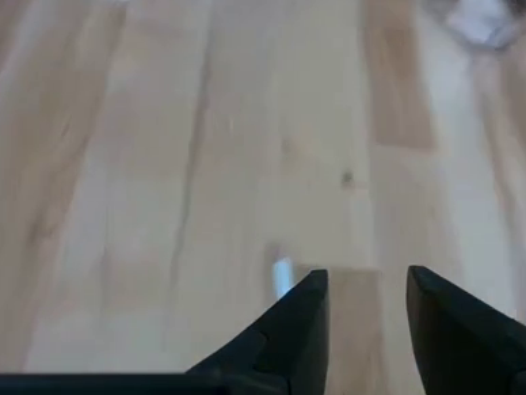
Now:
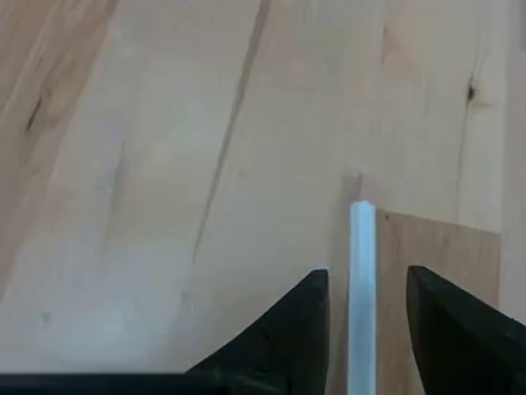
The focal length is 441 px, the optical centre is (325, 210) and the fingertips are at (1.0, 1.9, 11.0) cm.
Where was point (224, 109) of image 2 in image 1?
[176, 205]
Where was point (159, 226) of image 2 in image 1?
[138, 296]
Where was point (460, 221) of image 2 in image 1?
[351, 266]
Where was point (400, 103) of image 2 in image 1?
[300, 190]
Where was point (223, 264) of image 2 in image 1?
[187, 319]
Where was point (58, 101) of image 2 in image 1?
[51, 218]
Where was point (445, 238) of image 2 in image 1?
[343, 278]
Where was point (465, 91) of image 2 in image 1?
[342, 177]
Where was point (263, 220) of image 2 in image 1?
[213, 284]
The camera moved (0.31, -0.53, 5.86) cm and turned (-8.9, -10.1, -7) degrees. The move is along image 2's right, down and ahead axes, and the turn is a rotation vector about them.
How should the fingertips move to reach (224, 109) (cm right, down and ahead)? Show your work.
Match in image 1: (176, 205)
Lens distortion: small
Corrected for the turn = (176, 205) rotated by (8.9, 10.1, 7) degrees = (263, 124)
Disparity in x = 263 - 224 = 39 px
Pixels from centre = 263 - 325 = -62 px
Depth = (focal length × move right - pixels from centre × move ahead) / disparity = (441 × 0.31 - (-62) × 5.86) / 39 = (136.71 - (-363.32)) / 39 = 500.03 / 39 = 12.8 cm
Right of the camera = (x - centre x) × depth / focal length = (224 - 325) × 12.8 / 441 = -2.9 cm
Down from the camera = (y - centre y) × depth / focal length = (109 - 210) × 12.8 / 441 = -2.9 cm
From the fingertips = (right, down, depth) - fingertips = (-2.9, -2.9, 12.8) - (1.0, 1.9, 11.0) = (-3.9, -4.8, 1.8) cm
Would closing now pinch that exact spot? no
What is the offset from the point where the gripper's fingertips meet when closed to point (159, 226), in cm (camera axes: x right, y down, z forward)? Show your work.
Match in image 1: (138, 296)
Lens distortion: small
Corrected for the turn = (138, 296) rotated by (8.9, 10.1, 7) degrees = (222, 206)
Disparity in x = 222 - 159 = 63 px
Pixels from centre = 222 - 325 = -103 px
Depth = (focal length × move right - pixels from centre × move ahead) / disparity = (441 × 0.31 - (-103) × 5.86) / 63 = (136.71 - (-603.58)) / 63 = 740.29 / 63 = 11.8 cm
Right of the camera = (x - centre x) × depth / focal length = (159 - 325) × 11.8 / 441 = -4.4 cm
Down from the camera = (y - centre y) × depth / focal length = (226 - 210) × 11.8 / 441 = 0.4 cm
From the fingertips = (right, down, depth) - fingertips = (-4.4, 0.4, 11.8) - (1.0, 1.9, 11.0) = (-5.4, -1.5, 0.8) cm
Would closing now pinch that exact spot? no
